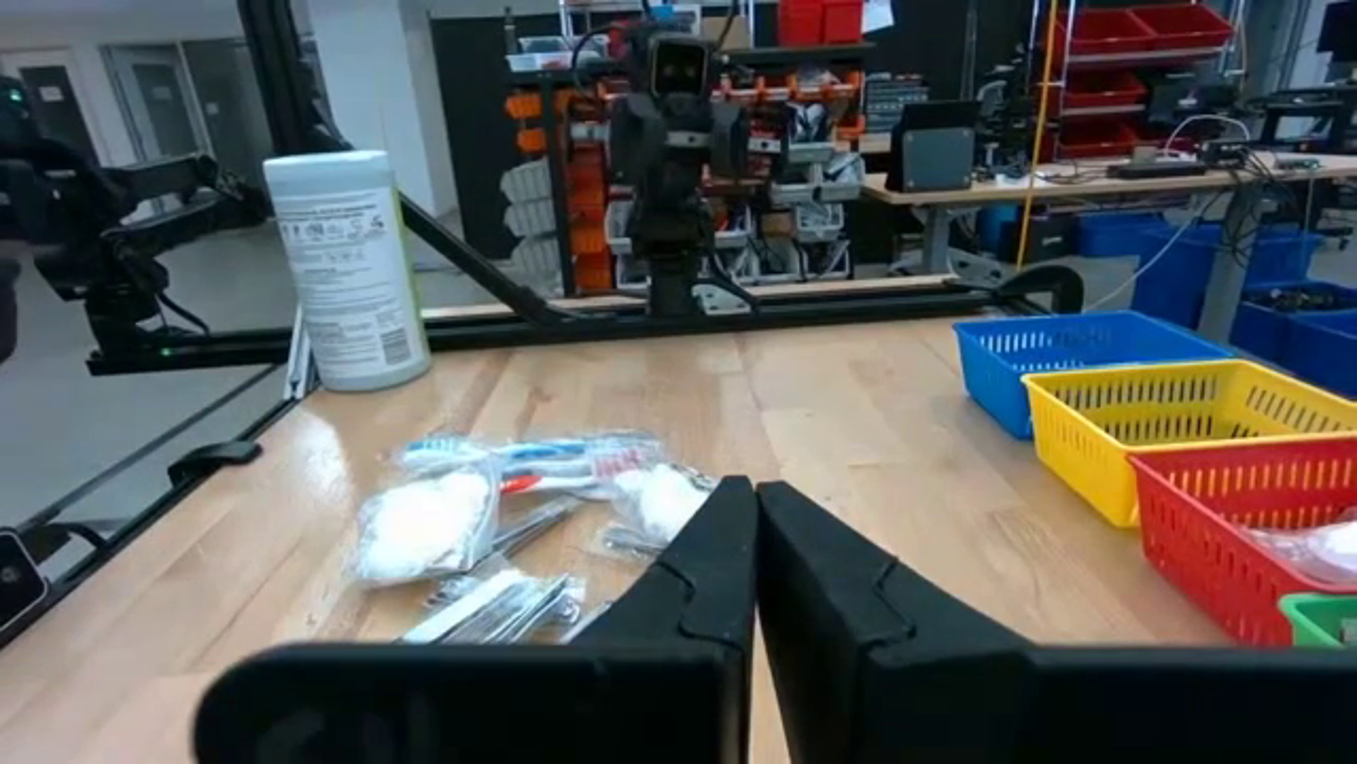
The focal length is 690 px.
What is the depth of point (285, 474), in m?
0.501
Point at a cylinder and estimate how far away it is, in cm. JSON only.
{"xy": [331, 189], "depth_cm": 57.6}
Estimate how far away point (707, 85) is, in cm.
56.3
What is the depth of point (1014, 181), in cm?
222.4
